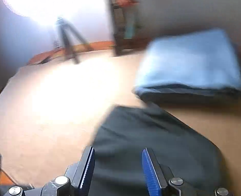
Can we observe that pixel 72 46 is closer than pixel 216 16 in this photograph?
No

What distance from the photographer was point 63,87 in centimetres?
50.7

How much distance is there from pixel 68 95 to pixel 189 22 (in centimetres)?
45.7

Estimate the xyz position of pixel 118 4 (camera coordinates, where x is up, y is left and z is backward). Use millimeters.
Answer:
(288, 5, -432)

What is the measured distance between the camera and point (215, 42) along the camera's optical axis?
366mm

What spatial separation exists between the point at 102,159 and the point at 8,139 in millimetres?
384

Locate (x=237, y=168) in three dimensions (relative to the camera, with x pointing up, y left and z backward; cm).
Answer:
(-12.5, -21.7, -21.4)

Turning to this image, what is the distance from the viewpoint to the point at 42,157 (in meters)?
0.351

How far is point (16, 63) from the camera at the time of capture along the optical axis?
1.018 meters

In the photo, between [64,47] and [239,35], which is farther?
[64,47]

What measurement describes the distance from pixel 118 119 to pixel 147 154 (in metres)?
0.232

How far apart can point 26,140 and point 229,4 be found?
2.421 ft

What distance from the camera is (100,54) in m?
0.573

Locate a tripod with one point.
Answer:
(65,37)

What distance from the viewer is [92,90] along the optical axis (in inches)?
17.87

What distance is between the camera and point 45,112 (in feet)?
1.498

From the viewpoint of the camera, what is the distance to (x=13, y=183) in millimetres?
313

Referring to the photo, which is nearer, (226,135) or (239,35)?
(226,135)
